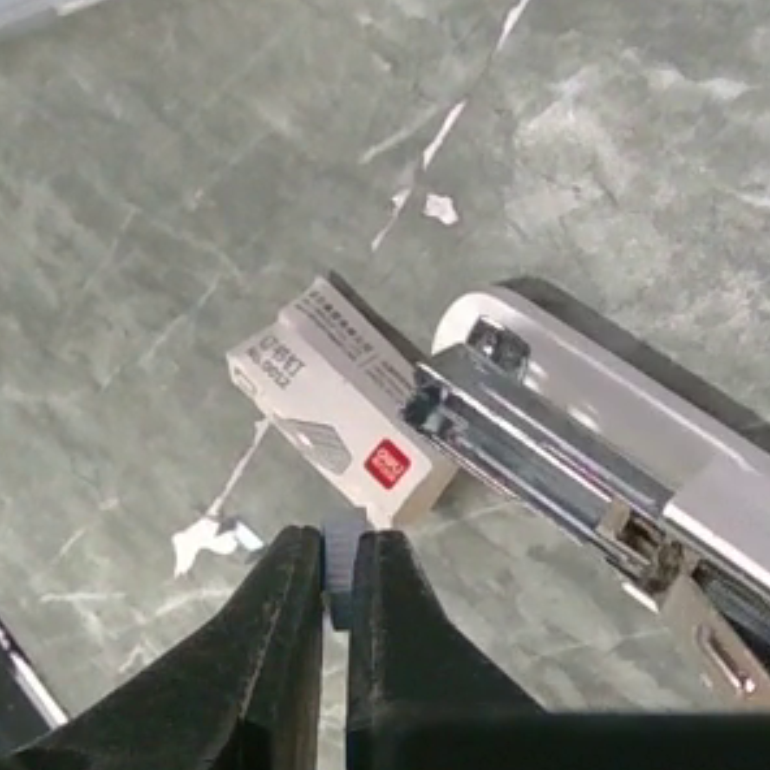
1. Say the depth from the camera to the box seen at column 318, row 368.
approximately 24.9 cm
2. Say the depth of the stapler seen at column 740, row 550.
approximately 19.7 cm
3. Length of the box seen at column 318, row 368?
approximately 5.3 cm
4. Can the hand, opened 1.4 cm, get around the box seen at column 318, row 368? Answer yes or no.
no
